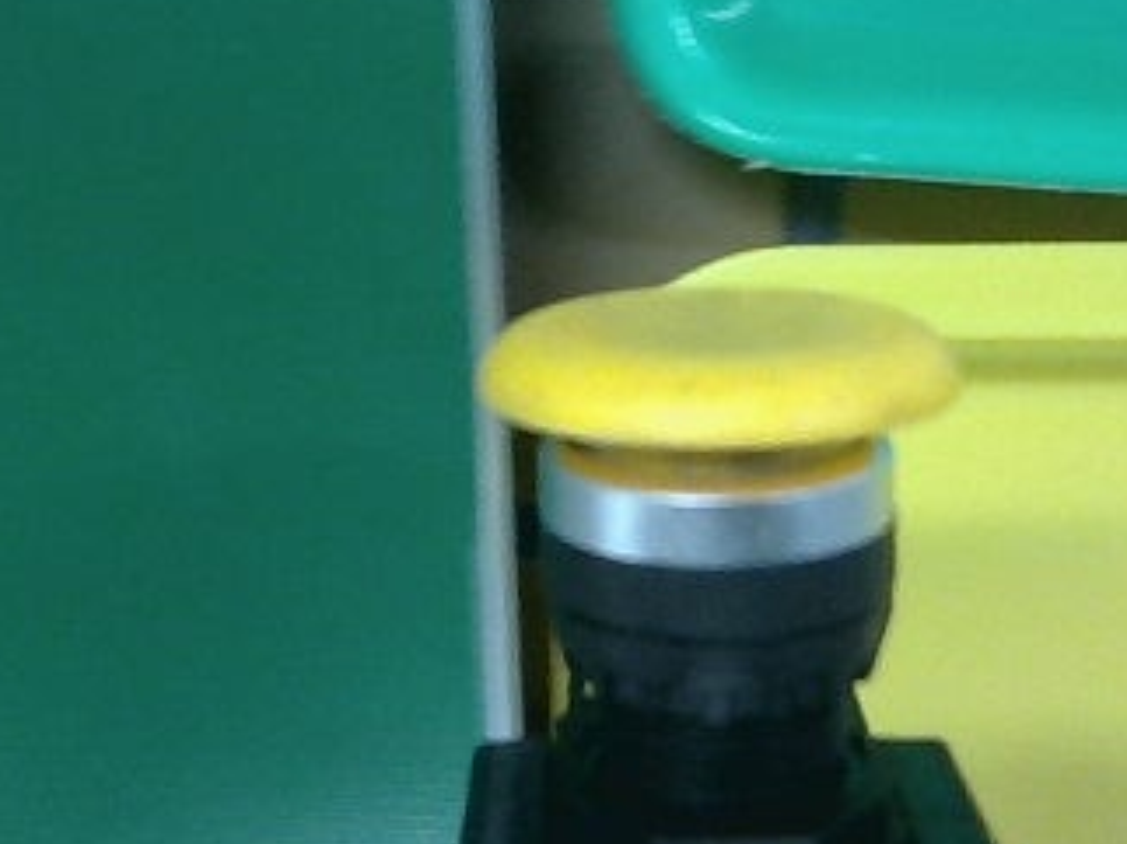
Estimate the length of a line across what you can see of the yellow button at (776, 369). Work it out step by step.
True size ≈ 3.8 cm
Endpoints: (481, 369), (953, 369)
Apparent size = 953 − 481 = 472 px
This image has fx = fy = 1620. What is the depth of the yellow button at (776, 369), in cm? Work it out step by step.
Depth = focal length × true size / apparent size = 1620 × 3.8 / 472 = 13.0 cm
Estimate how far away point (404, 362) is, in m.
0.205
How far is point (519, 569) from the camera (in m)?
0.230
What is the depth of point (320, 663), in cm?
21.2
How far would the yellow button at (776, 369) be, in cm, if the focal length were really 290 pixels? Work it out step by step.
Depth = focal length × true size / apparent size = 290 × 3.8 / 472 = 2.3 cm
